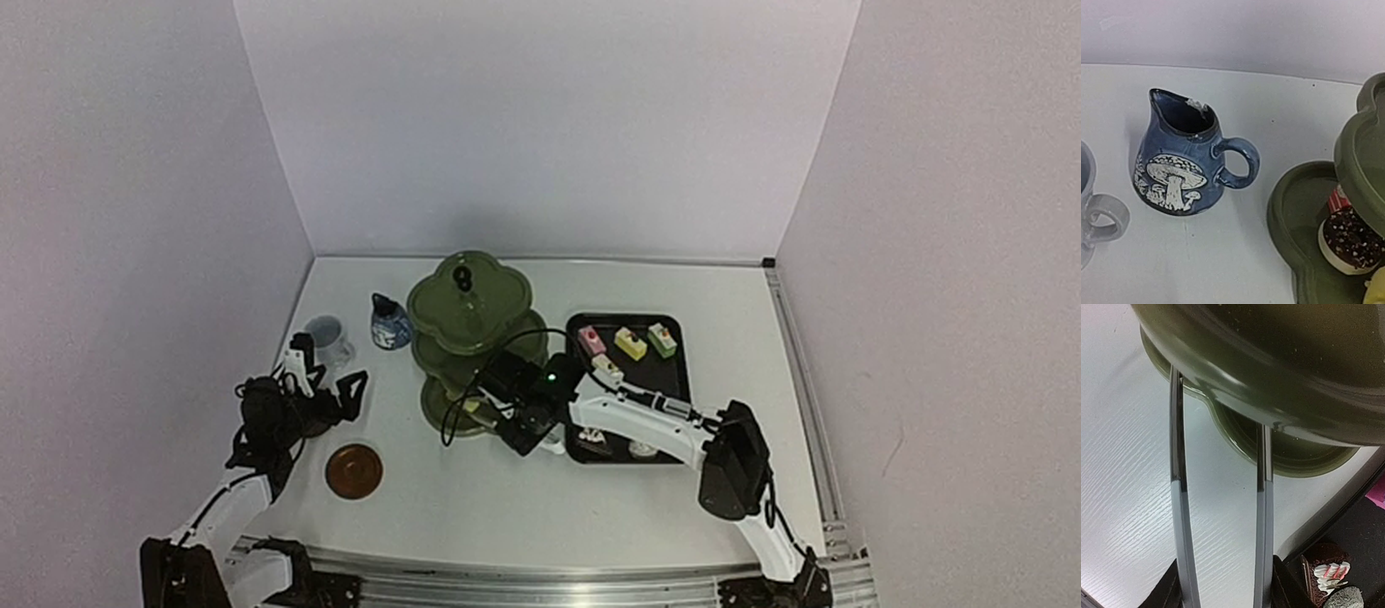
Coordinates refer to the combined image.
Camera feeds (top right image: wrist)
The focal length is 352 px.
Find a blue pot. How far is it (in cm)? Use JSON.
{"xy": [1181, 167], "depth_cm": 29.4}
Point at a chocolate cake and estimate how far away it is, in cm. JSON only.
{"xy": [1350, 241], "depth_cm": 31.6}
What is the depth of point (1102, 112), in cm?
39.5
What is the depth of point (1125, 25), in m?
0.452
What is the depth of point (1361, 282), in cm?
31.6
